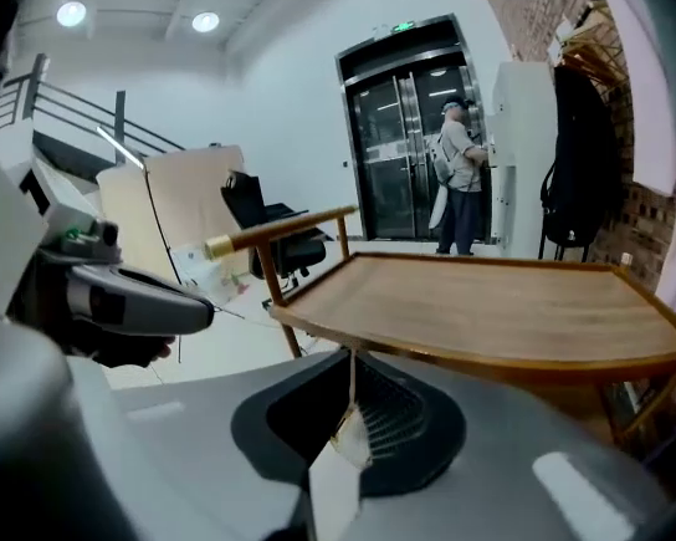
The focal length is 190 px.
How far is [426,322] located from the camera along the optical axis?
227mm

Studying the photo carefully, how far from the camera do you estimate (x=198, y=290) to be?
1.718 metres

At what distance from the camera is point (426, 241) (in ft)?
8.298

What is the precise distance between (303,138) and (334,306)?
3498mm

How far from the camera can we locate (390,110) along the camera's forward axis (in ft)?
6.802

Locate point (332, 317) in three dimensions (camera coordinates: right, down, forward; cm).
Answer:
(-0.9, 6.9, 27.3)

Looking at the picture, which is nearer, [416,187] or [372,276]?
[372,276]

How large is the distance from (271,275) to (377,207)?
2.836 meters

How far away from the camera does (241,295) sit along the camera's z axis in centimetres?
202.2

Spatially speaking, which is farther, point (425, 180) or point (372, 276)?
point (425, 180)

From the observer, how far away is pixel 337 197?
118.33 inches

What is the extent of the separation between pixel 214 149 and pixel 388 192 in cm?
250.7

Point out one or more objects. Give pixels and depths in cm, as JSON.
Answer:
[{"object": "person", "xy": [459, 175], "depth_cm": 126.3}]

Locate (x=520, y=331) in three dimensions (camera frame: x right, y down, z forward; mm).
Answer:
(220, 79, 165)

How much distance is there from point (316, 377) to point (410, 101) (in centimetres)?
311.1

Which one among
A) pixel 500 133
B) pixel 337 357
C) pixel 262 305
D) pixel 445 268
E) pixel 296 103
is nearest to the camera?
pixel 337 357

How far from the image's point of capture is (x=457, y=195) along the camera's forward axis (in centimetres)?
135.2

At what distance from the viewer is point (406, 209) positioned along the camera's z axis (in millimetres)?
2586
